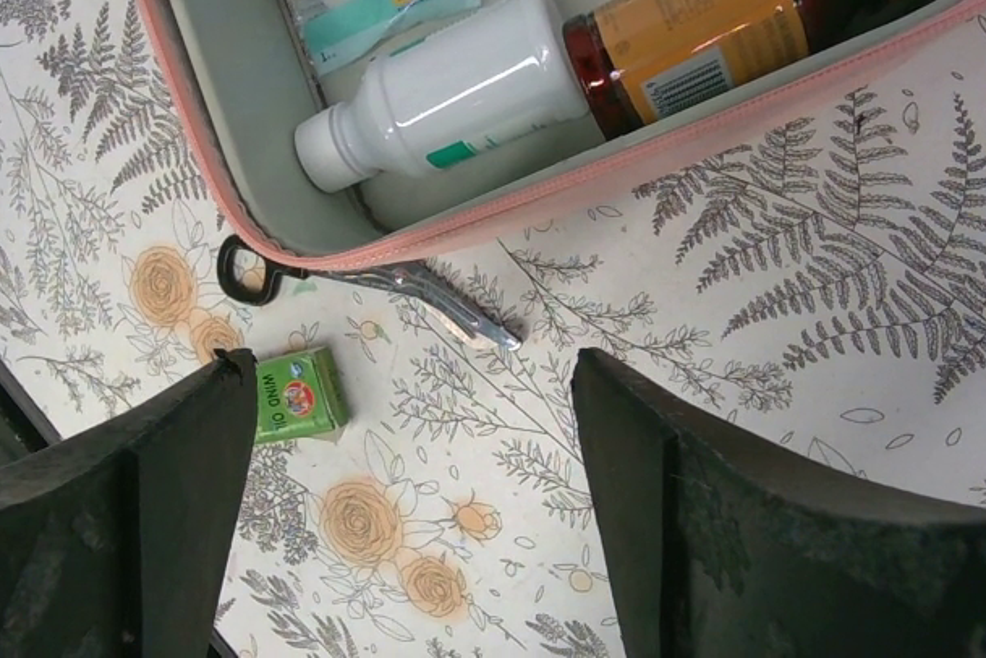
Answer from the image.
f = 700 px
How far apart, point to point, are the brown bottle at pixel (756, 5) and the white bottle at pixel (475, 86), in inches? Number only. 3.2
How much is the width of the white bottle at pixel (475, 86), in inches? Number only. 1.6
what depth is the white bottle at pixel (475, 86) at
In inches, please. Number only. 8.7
please estimate depth for the brown bottle at pixel (756, 5)
In inches, please. Number only. 7.4
